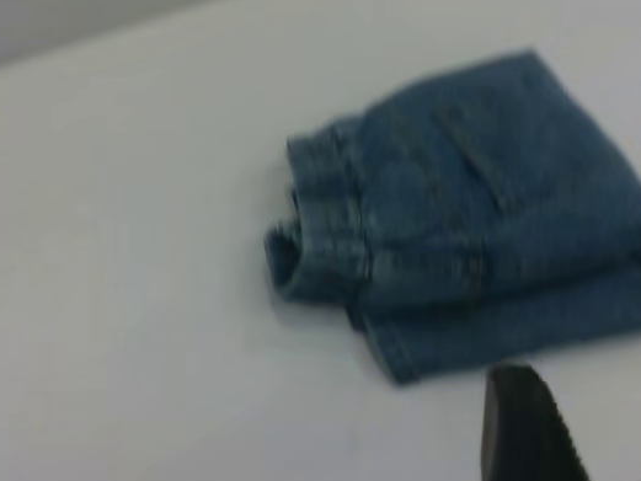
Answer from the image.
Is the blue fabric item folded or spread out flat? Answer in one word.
Folded
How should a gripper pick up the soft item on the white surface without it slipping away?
Pinch a thick fold of the fabric firmly and lift it slowly.
depth of the pants near x=477, y=206
Reply in plain English.
The distance from the camera to the pants near x=477, y=206 is 51.4 cm.
Estimate the distance between the camera and the point at x=319, y=468. Reply in plain English.
The camera depth at the point at x=319, y=468 is 45.2 cm.
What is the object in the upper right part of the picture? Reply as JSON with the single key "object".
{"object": "denim garment"}
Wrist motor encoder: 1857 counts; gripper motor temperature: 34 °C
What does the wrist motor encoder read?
1857 counts
